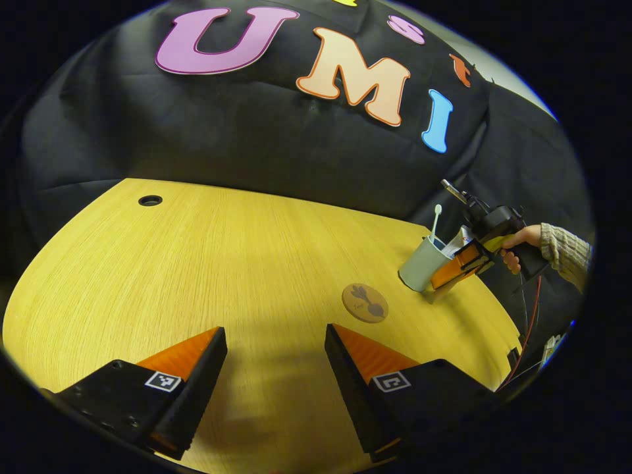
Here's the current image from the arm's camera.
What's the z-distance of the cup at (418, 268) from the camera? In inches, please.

14.4 in.

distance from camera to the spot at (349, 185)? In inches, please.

23.7 in.

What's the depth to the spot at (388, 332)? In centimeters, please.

26.9 cm.

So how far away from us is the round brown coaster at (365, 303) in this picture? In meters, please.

0.309 m.

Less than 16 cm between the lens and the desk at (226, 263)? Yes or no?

No.

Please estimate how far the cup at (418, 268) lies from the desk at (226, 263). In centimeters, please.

33.6 cm.

